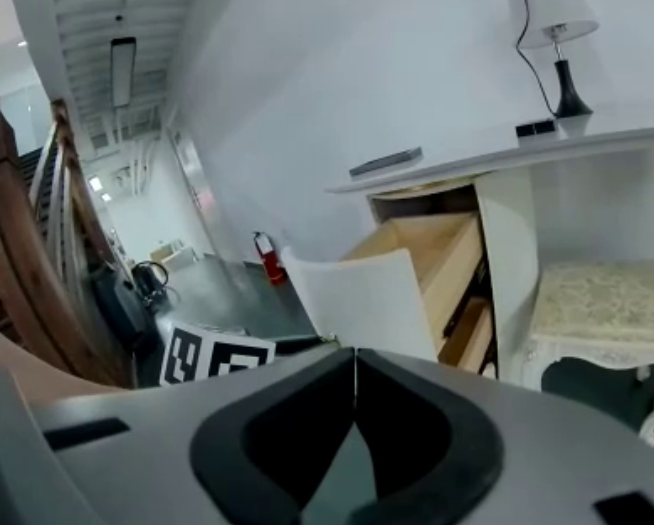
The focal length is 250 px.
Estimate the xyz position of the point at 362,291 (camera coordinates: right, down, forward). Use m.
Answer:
(0.038, 0.033, 0.280)

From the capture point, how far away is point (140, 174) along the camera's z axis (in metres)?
4.657

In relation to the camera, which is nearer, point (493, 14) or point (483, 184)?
point (483, 184)

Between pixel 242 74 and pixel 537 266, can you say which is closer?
pixel 537 266

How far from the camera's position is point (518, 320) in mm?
490

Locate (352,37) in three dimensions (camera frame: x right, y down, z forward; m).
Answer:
(0.077, -0.912, 0.801)

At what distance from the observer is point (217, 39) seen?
1414 millimetres

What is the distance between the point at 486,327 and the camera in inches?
19.22

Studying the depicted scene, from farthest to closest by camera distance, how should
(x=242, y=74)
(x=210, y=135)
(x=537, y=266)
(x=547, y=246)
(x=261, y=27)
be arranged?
(x=210, y=135)
(x=242, y=74)
(x=261, y=27)
(x=547, y=246)
(x=537, y=266)

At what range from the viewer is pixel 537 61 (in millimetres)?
439

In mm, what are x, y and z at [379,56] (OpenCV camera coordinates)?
(181, -789, 774)

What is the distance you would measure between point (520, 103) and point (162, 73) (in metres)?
3.771

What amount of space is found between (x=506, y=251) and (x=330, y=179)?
1.042m

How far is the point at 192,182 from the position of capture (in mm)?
3156

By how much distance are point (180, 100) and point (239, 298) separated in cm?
226.6

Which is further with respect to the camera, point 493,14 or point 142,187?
point 142,187

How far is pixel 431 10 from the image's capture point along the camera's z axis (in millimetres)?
555

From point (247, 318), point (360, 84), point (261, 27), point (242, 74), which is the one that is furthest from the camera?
point (247, 318)

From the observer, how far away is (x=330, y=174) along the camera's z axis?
1.291 meters

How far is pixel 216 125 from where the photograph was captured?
6.483 feet

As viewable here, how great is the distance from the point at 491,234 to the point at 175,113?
11.771 feet

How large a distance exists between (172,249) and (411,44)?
6142mm

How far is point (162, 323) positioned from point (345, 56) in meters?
2.781
